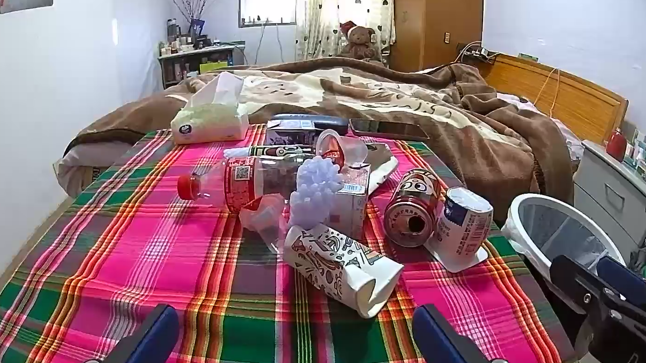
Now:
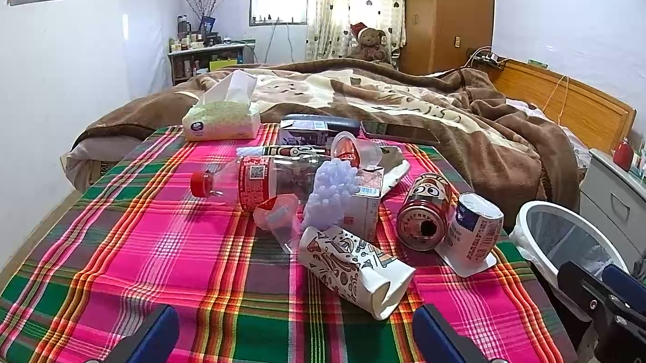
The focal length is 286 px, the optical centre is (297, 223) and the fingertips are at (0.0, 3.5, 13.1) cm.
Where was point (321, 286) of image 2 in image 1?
[308, 285]
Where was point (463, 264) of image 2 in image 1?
[453, 259]
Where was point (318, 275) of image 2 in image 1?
[304, 274]
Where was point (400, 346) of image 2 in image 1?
[388, 344]
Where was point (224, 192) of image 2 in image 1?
[211, 194]
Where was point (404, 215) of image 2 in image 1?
[391, 211]
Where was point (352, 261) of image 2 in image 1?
[336, 259]
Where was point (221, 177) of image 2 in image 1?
[208, 179]
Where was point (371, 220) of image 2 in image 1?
[358, 218]
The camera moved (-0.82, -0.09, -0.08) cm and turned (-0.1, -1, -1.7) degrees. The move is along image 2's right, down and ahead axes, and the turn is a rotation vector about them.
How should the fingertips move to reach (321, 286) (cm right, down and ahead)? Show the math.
Same point in image 1: (308, 285)
Lens distortion: small
Corrected for the turn = (308, 285) rotated by (0.1, 1, 1.7) degrees = (311, 285)
Disparity in x = 311 - 321 = -10 px
Pixels from centre = 311 - 297 = 14 px
Depth = (focal length × move right - pixels from centre × move ahead) / disparity = (286 × (-0.82) - 14 × (-0.08)) / (-10) = (-234.52 - (-1.12)) / (-10) = -233.4 / (-10) = 23.3 cm
Right of the camera = (x - centre x) × depth / focal length = (321 - 297) × 23.3 / 286 = 2.0 cm
Down from the camera = (y - centre y) × depth / focal length = (286 - 223) × 23.3 / 286 = 5.1 cm
From the fingertips = (right, down, depth) - fingertips = (2.0, 5.1, 23.3) - (0.0, 3.5, 13.1) = (2.0, 1.6, 10.2) cm
Would closing now pinch that exact spot? no
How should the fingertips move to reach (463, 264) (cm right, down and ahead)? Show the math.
Same point in image 1: (453, 259)
Lens distortion: too large to triangulate
Depth by eye ≈ 23.3 cm
Right of the camera ≈ 15.5 cm
Down from the camera ≈ 3.8 cm
From the fingertips = (right, down, depth) - fingertips = (15.5, 3.8, 23.3) - (0.0, 3.5, 13.1) = (15.5, 0.3, 10.2) cm
Would closing now pinch that exact spot? no
